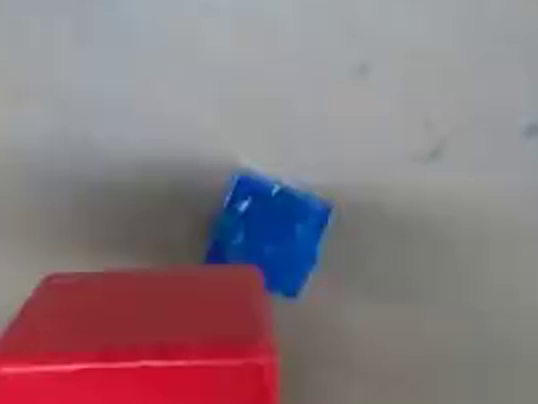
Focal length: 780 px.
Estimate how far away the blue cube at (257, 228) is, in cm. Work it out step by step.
Actual span ≈ 3.1 cm
Endpoints: (220, 213), (316, 253)
Apparent span = √((316 − 220)² + (253 − 213)²) = 104 px
Depth = focal length × actual span ÷ apparent span = 780 × 3.1 ÷ 104 = 23.2 cm
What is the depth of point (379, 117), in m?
0.26
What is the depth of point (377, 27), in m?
0.26
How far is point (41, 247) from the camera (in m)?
0.27
